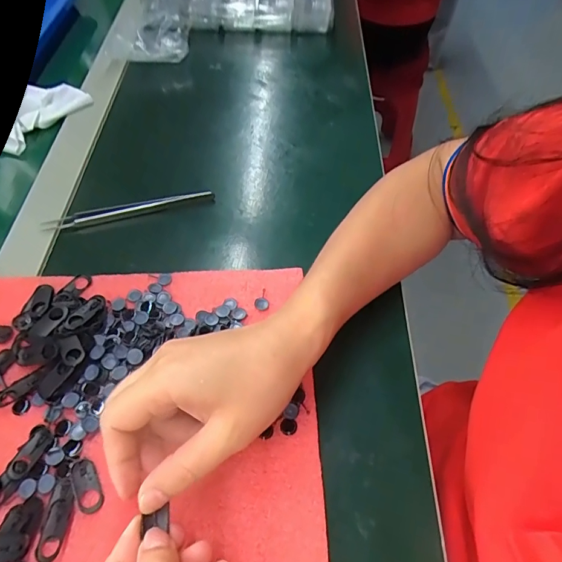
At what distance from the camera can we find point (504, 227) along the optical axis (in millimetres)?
248

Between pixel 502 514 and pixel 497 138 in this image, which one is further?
pixel 497 138

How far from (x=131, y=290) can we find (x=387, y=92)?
1206mm

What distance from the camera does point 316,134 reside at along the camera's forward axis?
45.9 cm

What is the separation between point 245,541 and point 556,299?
0.715 ft

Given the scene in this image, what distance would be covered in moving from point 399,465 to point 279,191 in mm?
262

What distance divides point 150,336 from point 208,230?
0.400 feet

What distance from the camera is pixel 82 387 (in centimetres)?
28.1

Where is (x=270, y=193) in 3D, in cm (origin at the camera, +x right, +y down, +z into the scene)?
(-1.0, -8.4, 40.1)

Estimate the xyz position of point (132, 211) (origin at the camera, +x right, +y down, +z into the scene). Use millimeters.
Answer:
(-138, -64, 384)

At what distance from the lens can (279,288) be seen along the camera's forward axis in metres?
0.334

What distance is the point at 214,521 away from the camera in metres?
0.244

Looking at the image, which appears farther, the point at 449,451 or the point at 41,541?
the point at 449,451

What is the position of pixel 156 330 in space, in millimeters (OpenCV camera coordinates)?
(-91, 36, 303)

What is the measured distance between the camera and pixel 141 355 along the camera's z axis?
11.39 inches

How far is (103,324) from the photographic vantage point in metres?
0.308

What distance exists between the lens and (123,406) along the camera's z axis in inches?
8.45

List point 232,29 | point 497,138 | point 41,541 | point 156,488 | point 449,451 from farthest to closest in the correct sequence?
point 232,29 → point 449,451 → point 497,138 → point 41,541 → point 156,488

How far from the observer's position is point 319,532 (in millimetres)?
241

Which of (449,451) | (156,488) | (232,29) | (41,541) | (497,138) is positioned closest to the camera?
(156,488)

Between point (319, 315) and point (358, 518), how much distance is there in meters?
0.127

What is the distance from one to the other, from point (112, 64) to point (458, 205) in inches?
18.44
